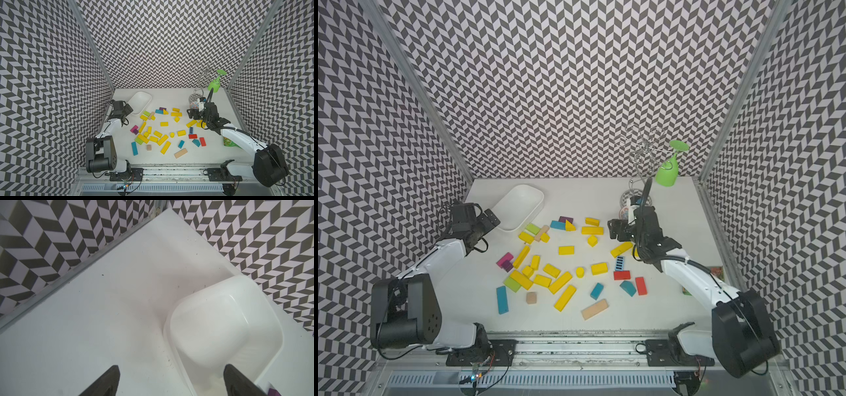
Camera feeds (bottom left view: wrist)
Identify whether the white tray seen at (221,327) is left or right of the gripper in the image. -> Right
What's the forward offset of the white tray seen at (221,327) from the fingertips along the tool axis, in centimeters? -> 15.1 cm
